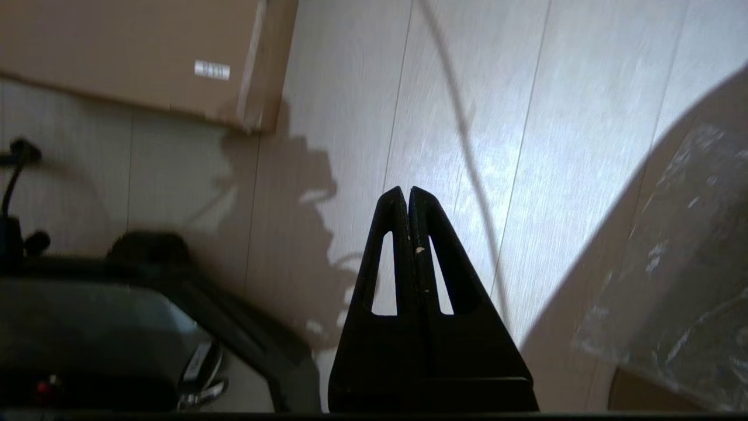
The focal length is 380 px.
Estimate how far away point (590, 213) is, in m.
0.602
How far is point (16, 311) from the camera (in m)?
0.384
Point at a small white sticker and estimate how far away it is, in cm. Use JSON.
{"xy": [214, 71], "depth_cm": 42.4}
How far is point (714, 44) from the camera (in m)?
0.555
